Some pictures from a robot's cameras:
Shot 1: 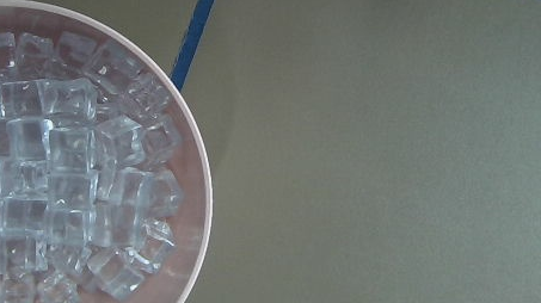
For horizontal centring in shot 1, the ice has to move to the right.
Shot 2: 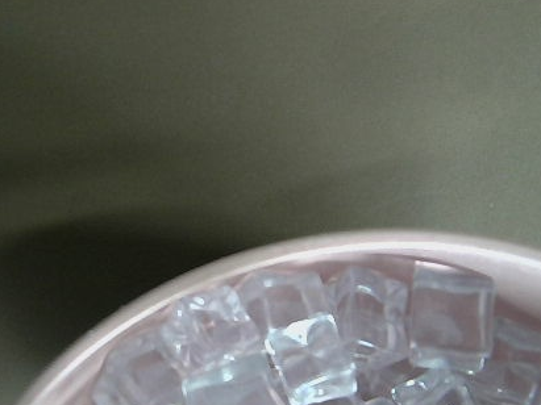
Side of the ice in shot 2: right.
